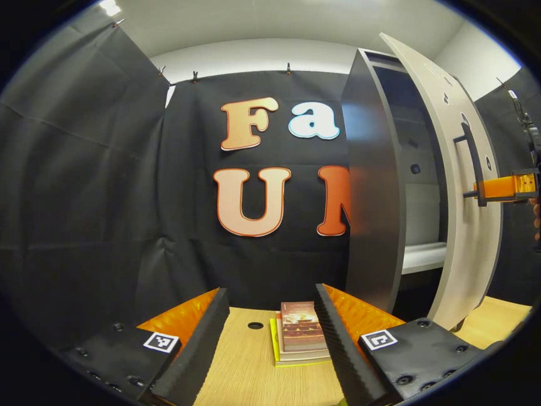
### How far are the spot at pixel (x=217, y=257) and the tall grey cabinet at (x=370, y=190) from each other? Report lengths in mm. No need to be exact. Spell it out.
six hundred seventy millimetres

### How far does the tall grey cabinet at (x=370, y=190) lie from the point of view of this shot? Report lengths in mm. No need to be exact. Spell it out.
four hundred seventy-one millimetres

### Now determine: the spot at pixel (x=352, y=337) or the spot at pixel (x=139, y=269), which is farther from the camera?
the spot at pixel (x=139, y=269)

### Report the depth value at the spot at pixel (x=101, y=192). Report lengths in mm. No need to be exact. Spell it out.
four hundred seventy-seven millimetres

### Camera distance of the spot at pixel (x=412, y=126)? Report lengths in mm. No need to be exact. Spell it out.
five hundred eighty-six millimetres

